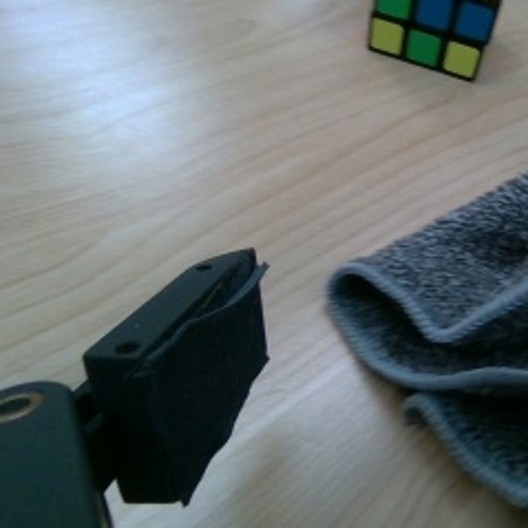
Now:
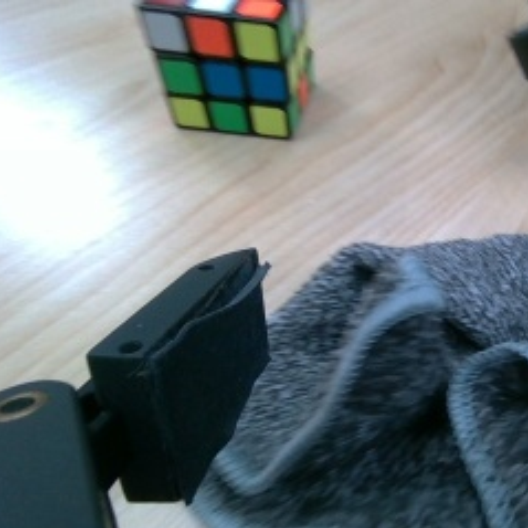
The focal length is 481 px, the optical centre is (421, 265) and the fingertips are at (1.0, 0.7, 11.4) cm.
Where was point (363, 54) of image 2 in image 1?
out of view
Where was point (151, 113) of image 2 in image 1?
[343, 31]
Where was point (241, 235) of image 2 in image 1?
[432, 158]
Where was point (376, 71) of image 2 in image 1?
out of view
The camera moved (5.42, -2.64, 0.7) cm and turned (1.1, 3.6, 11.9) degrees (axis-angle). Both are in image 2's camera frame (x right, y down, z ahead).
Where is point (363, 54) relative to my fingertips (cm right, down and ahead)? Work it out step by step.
In image 1: out of view, so can't triangulate
Estimated depth ≈ 28.9 cm
Right of the camera = (x - centre x) · depth / focal length = (363 - 421) · 28.9 / 481 = -3.5 cm
Down from the camera = (y - centre y) · depth / focal length = (54 - 265) · 28.9 / 481 = -12.7 cm
Offset = (right, down, depth) - fingertips = (-3.5, -12.7, 28.9) - (1.0, 0.7, 11.4) = (-4.5, -13.4, 17.5) cm
Would the fingertips close on that exact spot? no
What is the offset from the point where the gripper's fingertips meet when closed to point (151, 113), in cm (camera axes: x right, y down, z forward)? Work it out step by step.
In image 1: (343, 31)
Lens distortion: small
Without the rotation = (343, 31) rotated by (-1.1, -3.6, -11.9) degrees = (266, 63)
Parallax in x = 266 - 151 = 115 px
Pixels from centre = 266 - 421 = -155 px
Depth = (focal length · move right - pixels from centre · move ahead) / parallax = (481 · 5.42 - (-155) · 0.7) / 115 = (2607.02 - (-108.5)) / 115 = 2715.52 / 115 = 23.6 cm
Right of the camera ≈ -13.4 cm
Down from the camera ≈ -7.6 cm
Offset = (right, down, depth) - fingertips = (-13.4, -7.6, 23.6) - (1.0, 0.7, 11.4) = (-14.4, -8.3, 12.2) cm
Would the fingertips close on that exact spot? no
